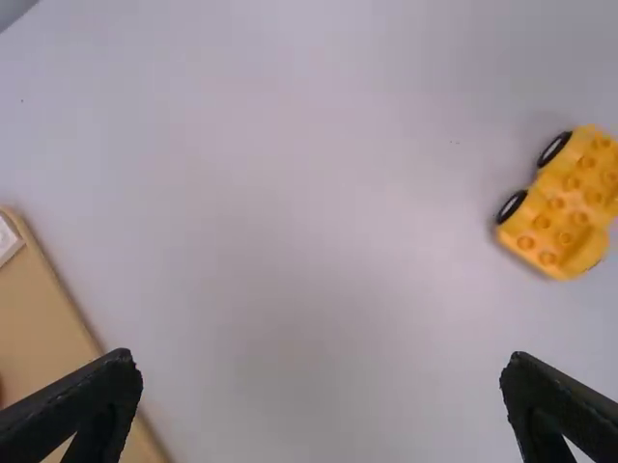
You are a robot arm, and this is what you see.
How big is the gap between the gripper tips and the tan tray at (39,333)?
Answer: Distance from the claw tips to the tan tray at (39,333) is estimated at 30.7 centimeters.
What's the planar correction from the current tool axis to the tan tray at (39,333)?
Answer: To center the tan tray at (39,333) on the tool axis, the gripper moves 22.4 centimeters left and 13.0 centimeters down.
